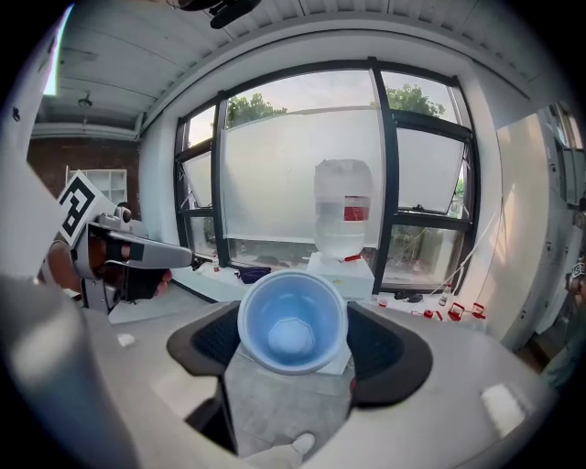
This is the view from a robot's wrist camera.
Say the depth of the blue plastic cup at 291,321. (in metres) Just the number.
0.095
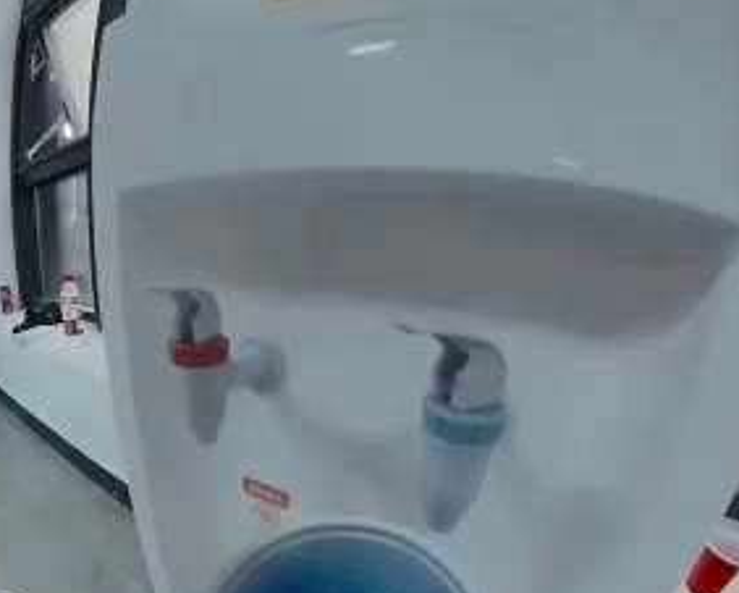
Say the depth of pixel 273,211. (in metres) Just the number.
0.166
